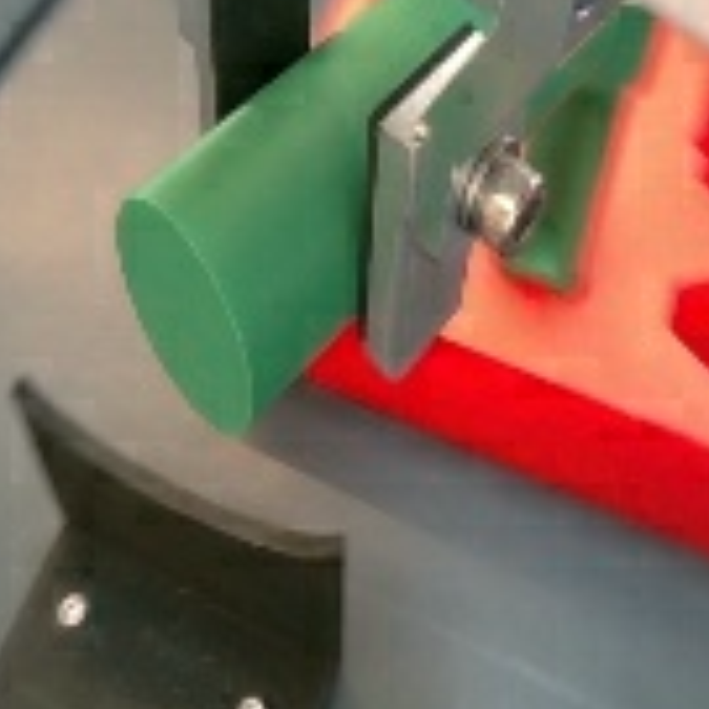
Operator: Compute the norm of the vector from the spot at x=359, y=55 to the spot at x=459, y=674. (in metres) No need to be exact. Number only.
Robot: 0.21
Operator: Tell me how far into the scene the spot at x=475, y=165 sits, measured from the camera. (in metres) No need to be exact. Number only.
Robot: 0.12
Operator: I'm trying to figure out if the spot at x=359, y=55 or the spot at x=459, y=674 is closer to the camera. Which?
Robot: spot at x=359, y=55
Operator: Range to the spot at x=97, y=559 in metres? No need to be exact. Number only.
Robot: 0.31
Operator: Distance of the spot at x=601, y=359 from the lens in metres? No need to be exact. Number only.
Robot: 0.31
